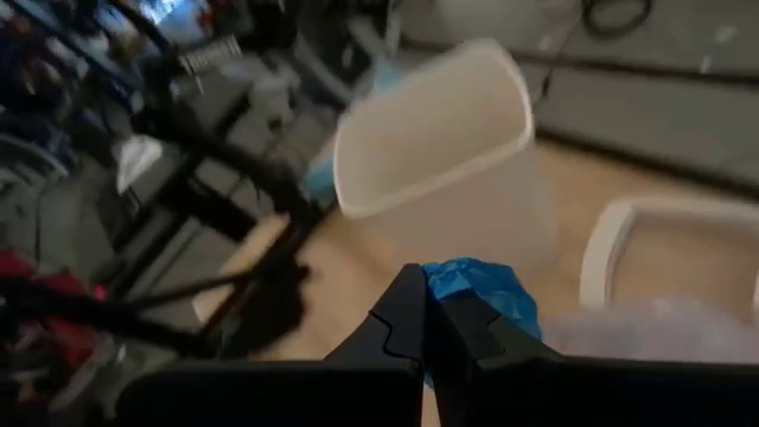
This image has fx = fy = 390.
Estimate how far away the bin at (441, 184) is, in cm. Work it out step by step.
True size ≈ 22.2 cm
Opposite edges: (336, 191), (535, 148)
Size in the image = √((535 − 336)² + (191 − 148)²) = 204 px
Depth = focal length × true size / size in the image = 390 × 22.2 / 204 = 42.4 cm
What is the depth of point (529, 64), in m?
2.004
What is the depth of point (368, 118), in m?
0.498
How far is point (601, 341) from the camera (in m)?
0.483
